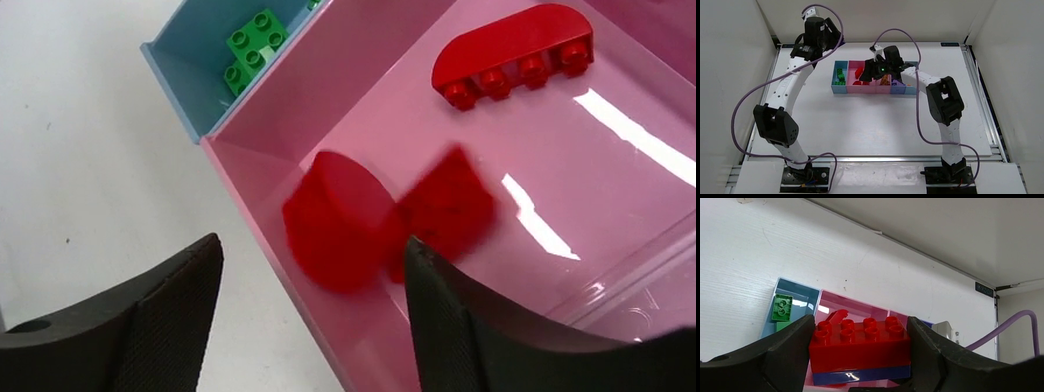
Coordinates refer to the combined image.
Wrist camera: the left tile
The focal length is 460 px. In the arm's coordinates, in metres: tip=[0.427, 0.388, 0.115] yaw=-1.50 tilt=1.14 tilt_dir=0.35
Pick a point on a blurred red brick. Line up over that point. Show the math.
Blurred red brick: pixel (383, 218)
Spot straight below the gripper: (361, 252)
Gap right in the picture ≈ 0.003 m
Gap up in the picture ≈ 0.014 m
Picture right, in the arm's axes = (cos(yaw), sin(yaw)) = (cos(-1.50), sin(-1.50)) = (0.071, -0.997)
Picture up, in the arm's axes = (-sin(yaw), cos(yaw)) = (0.997, 0.071)
Move = gap right · picture right + gap up · picture up = 0.003 · (0.071, -0.997) + 0.014 · (0.997, 0.071) = (0.014, -0.002) m
Goal = tip + move = (0.427, 0.388) + (0.014, -0.002) = (0.441, 0.386) m
Length of the move = √(0.014² + (-0.002)²) = 0.014 m
Lined up already (within 0.02 m)? 0.014 < 0.02, so yes
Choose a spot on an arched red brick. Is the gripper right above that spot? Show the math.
Arched red brick: pixel (517, 55)
Spot straight below the gripper: (361, 252)
Gap right in the picture ≈ 0.060 m
Gap up in the picture ≈ 0.078 m
Picture right, in the arm's axes = (cos(yaw), sin(yaw)) = (cos(-1.50), sin(-1.50)) = (0.071, -0.997)
Picture up, in the arm's axes = (-sin(yaw), cos(yaw)) = (0.997, 0.071)
Move = gap right · picture right + gap up · picture up = 0.060 · (0.071, -0.997) + 0.078 · (0.997, 0.071) = (0.082, -0.054) m
Goal = tip + move = (0.427, 0.388) + (0.082, -0.054) = (0.509, 0.334) m
Length of the move = √(0.082² + (-0.054)²) = 0.098 m
Lined up (within 0.02 m)? 0.098 ≥ 0.02, so no
